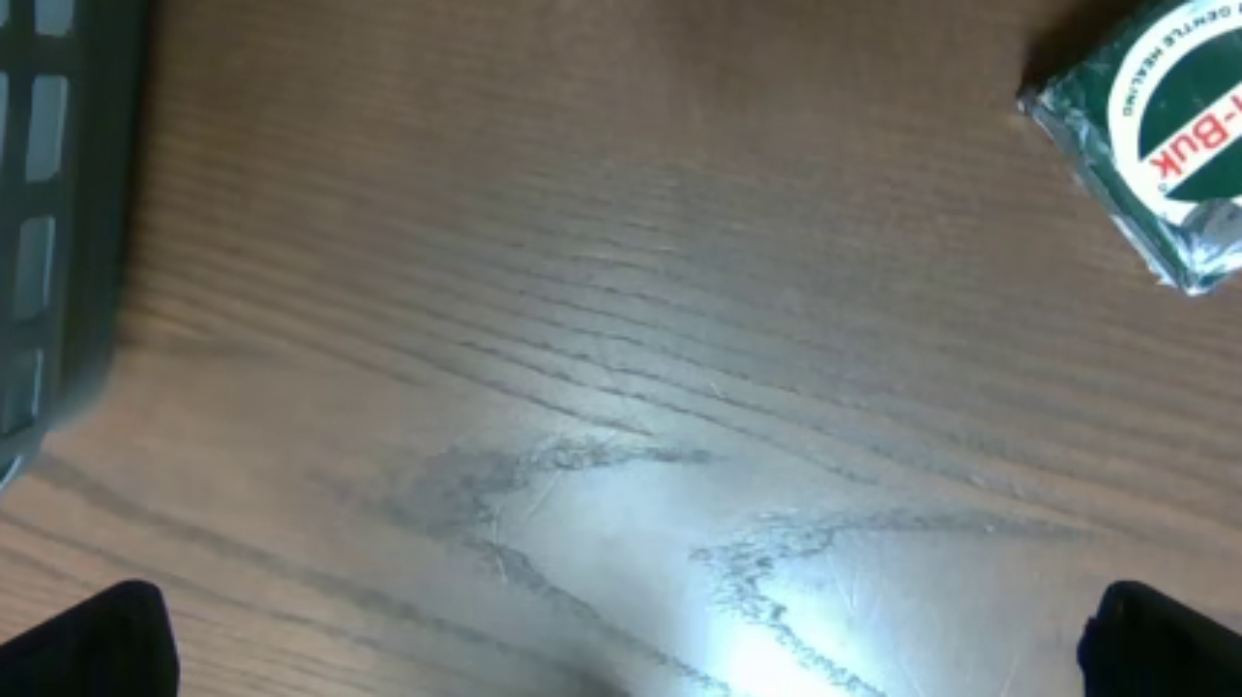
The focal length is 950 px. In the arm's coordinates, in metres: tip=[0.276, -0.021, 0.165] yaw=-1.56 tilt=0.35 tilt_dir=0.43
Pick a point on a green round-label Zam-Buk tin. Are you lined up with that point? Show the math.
Green round-label Zam-Buk tin: at (1240, 106)
Going straight down, the gripper lands at: (707, 340)
Gap right in the image ≈ 0.123 m
Gap up in the image ≈ 0.064 m
Image right, in the arm's axes = (cos(yaw), sin(yaw)) = (cos(-1.56), sin(-1.56)) = (0.011, -1.000)
Image up, in the arm's axes = (-sin(yaw), cos(yaw)) = (1.000, 0.011)
Move = gap right × image right + gap up × image up = 0.123 × (0.011, -1.000) + 0.064 × (1.000, 0.011) = (0.065, -0.122) m
Goal = tip + move = (0.276, -0.021) + (0.065, -0.122) = (0.341, -0.143) m
Length of the move = √(0.065² + (-0.122)²) = 0.138 m
Lined up (within 0.02 m)? 0.138 ≥ 0.02, so no
